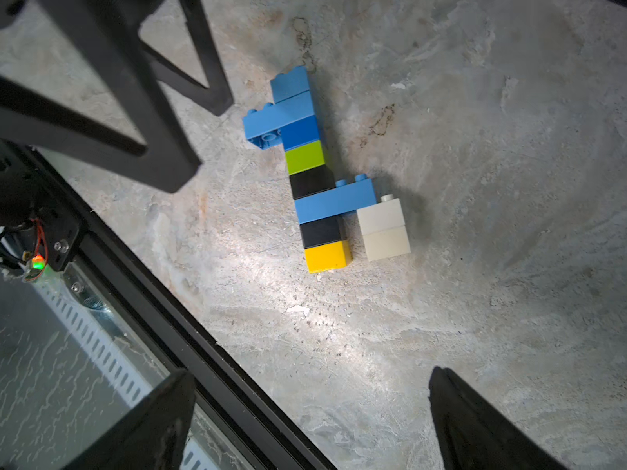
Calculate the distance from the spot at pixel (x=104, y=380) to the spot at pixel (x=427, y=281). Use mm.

approx 372 millimetres

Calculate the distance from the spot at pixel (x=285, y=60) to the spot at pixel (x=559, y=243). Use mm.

approx 259 millimetres

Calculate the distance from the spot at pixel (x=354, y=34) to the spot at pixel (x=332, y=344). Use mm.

approx 252 millimetres

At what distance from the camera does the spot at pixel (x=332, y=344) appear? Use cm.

I'd estimate 24.0 centimetres.

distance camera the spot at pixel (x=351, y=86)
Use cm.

Its depth is about 22.6 centimetres.

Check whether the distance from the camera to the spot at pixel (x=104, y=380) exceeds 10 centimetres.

yes

